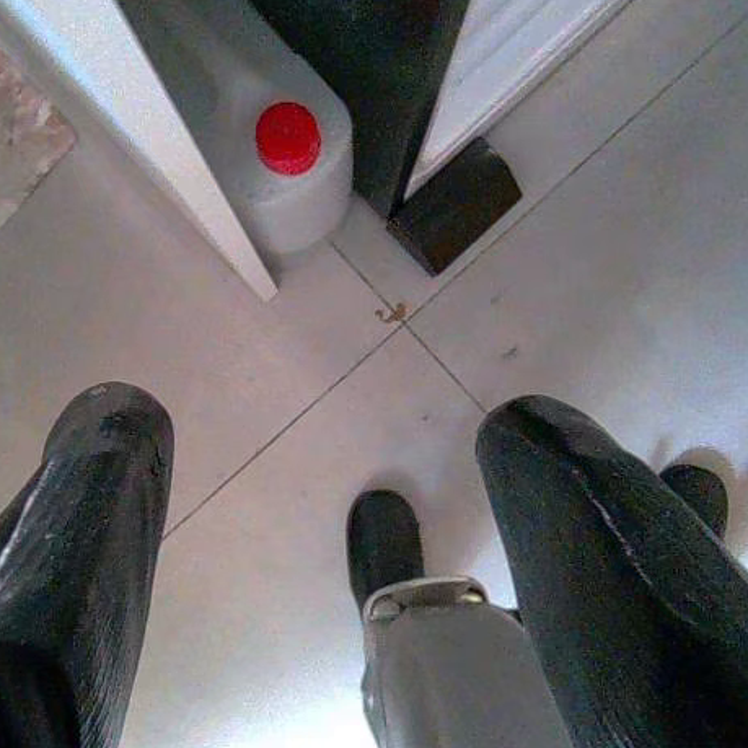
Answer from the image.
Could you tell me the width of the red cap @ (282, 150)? Probably around 4.4 centimetres.
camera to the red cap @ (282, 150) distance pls Estimated at 44.3 centimetres.
